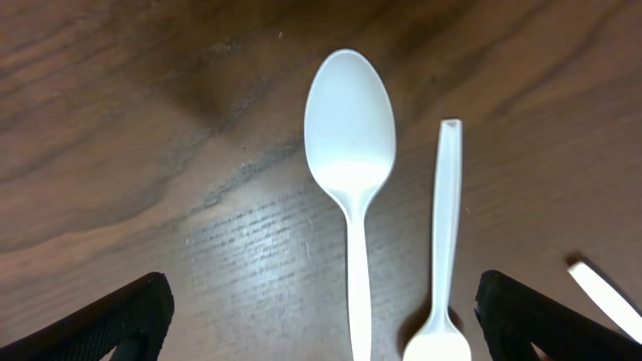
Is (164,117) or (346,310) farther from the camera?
(346,310)

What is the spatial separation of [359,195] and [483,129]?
5.9cm

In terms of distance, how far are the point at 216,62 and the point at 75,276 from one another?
0.420 ft

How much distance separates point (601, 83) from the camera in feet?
0.428

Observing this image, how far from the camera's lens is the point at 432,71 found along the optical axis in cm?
12.7

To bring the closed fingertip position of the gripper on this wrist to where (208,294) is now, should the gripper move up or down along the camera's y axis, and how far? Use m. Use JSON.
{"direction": "down", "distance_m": 0.024}

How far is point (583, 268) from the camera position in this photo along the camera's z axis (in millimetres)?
162

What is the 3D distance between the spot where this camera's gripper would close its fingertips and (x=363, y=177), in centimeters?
6.0

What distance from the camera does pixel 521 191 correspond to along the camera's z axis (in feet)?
0.486

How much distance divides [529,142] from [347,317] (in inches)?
4.82

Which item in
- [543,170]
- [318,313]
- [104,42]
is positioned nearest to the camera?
[104,42]

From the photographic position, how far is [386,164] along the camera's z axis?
136 mm

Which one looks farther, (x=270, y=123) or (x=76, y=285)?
(x=76, y=285)

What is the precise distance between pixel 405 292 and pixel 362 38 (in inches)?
4.90

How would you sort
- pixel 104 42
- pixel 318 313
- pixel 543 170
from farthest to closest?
pixel 318 313
pixel 543 170
pixel 104 42

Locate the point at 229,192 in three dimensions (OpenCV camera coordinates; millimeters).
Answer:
(-39, 6, 144)

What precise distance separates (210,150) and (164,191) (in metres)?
0.029

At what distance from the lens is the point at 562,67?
0.128 m

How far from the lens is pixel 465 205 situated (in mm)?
150

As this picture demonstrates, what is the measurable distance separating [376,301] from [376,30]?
130mm

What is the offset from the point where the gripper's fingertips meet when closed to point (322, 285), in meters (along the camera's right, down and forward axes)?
(0.002, 0.019, 0.071)

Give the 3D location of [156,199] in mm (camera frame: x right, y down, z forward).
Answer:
(-72, 9, 144)

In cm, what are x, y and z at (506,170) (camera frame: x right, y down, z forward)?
(8.4, -0.4, 14.4)

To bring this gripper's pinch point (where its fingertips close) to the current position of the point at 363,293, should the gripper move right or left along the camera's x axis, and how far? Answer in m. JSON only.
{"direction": "right", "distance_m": 0.024}

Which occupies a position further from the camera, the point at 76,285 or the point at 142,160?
the point at 76,285

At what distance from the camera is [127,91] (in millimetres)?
126

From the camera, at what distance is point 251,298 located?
16.8cm
